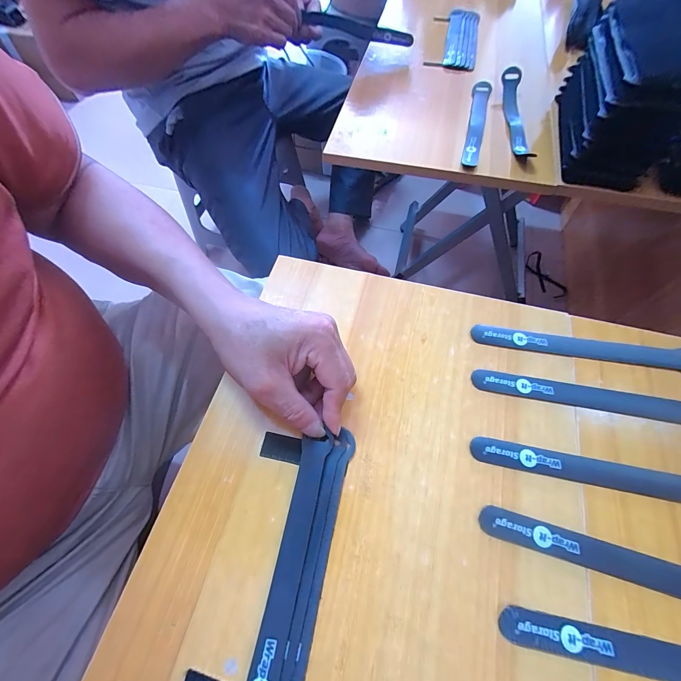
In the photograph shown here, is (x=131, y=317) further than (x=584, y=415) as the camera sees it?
Yes

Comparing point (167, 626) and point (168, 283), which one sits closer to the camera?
point (167, 626)

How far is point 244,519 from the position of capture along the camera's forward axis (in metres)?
0.23

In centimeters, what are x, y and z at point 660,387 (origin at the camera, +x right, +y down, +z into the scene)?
(27.5, 4.0, 27.6)

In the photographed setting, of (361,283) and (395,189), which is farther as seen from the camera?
(395,189)

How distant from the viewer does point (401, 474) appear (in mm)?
246

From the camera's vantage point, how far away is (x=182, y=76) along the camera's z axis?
1.897 feet

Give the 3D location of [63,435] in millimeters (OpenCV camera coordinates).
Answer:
(-217, 74, 251)

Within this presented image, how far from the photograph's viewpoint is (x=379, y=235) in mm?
1082

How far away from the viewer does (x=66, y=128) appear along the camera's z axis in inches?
10.49

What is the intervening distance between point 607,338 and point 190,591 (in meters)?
0.39

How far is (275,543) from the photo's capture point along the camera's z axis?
0.23 m

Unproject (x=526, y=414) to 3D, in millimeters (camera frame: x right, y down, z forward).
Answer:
(154, 61, 266)

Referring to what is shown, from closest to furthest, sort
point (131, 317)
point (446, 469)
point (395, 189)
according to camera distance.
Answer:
1. point (446, 469)
2. point (131, 317)
3. point (395, 189)

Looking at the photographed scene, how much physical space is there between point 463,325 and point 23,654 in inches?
17.97

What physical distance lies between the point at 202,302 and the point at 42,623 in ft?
1.00

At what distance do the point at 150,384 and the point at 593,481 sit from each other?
420mm

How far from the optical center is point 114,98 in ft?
2.04

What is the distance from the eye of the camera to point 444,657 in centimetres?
19.6

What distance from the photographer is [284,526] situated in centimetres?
23.0

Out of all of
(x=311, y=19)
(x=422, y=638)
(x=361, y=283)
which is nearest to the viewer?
(x=422, y=638)

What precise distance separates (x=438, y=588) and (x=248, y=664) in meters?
0.13

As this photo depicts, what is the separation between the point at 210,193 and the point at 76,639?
0.64m
